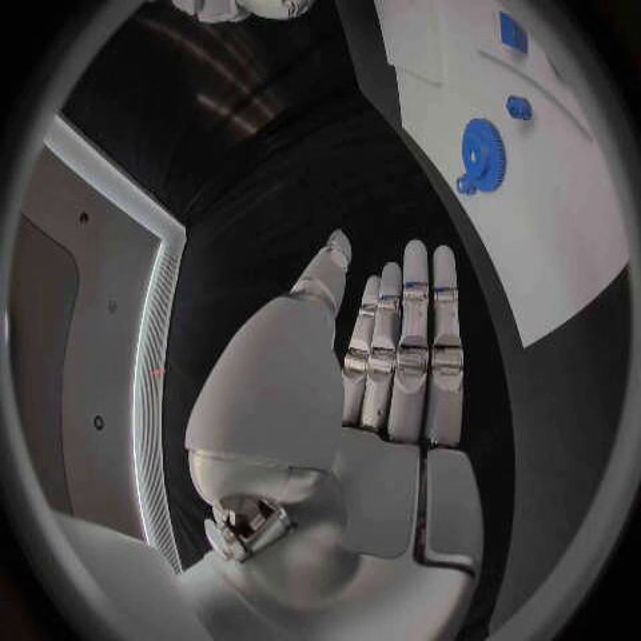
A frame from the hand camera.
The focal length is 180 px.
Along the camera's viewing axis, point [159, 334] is 115.9 cm out.
